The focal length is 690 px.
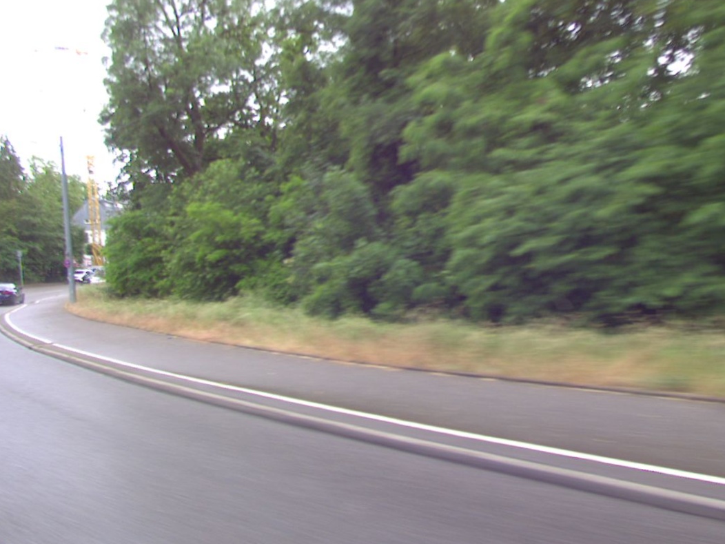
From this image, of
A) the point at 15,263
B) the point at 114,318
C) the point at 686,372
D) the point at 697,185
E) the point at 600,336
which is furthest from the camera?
the point at 15,263

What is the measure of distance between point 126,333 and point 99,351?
449 cm

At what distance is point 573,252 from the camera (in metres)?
11.5

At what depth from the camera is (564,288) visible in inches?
452

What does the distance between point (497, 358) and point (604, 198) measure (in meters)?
3.30

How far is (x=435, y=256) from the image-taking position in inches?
663

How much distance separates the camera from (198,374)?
11.8m

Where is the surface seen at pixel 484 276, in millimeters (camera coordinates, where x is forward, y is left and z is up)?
(12541, -2251, -86)

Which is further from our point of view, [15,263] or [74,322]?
[15,263]

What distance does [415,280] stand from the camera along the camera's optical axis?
16.0m

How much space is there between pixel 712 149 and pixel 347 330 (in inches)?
297

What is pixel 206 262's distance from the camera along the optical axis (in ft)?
89.9

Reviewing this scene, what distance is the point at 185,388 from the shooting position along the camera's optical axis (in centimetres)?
1046

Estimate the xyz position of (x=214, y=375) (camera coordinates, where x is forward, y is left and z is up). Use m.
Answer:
(11.65, 2.46, -1.69)

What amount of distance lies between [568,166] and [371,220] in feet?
22.8

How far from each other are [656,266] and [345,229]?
27.5ft

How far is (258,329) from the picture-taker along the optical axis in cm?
1605

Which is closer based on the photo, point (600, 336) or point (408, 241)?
point (600, 336)

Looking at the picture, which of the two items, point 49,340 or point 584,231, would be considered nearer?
point 584,231

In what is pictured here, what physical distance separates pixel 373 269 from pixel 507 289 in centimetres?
391

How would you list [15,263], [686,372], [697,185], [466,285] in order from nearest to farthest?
[686,372], [697,185], [466,285], [15,263]

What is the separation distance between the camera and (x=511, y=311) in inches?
560

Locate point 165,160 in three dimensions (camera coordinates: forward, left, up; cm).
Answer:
(3802, 1060, 584)
